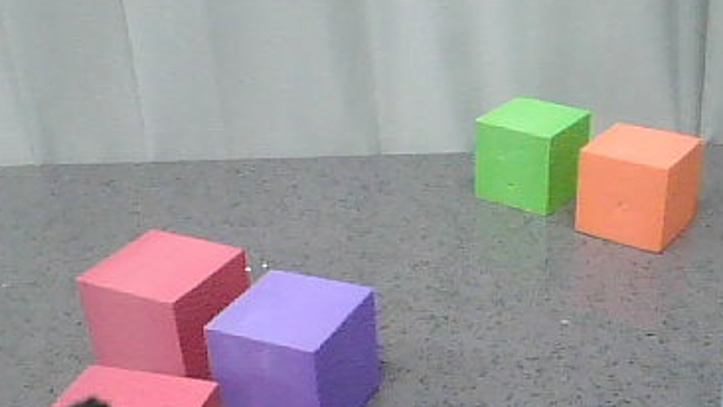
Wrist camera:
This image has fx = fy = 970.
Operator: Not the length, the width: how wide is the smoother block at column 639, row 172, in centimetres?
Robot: 8.1
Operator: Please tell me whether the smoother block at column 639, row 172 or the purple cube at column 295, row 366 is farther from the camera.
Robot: smoother block
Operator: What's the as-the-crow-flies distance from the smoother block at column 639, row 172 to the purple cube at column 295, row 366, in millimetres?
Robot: 275
